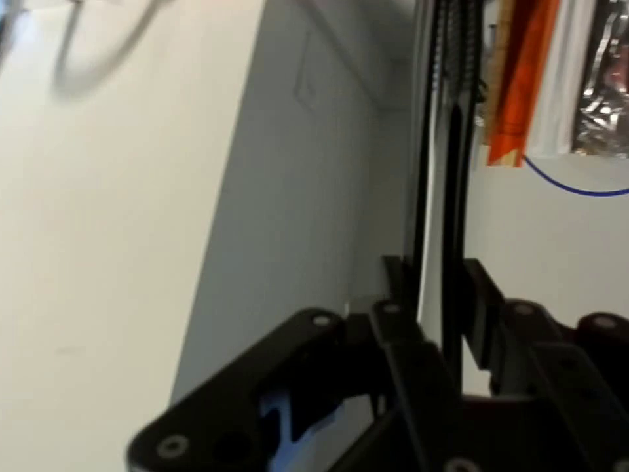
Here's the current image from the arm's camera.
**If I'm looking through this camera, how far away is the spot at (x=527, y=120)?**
35.6 cm

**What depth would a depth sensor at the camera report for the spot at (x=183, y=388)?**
61.0 cm

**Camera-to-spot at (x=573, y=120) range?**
34.7 cm

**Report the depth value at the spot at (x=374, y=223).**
97.5 cm

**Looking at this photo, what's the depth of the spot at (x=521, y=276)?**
83.1 cm

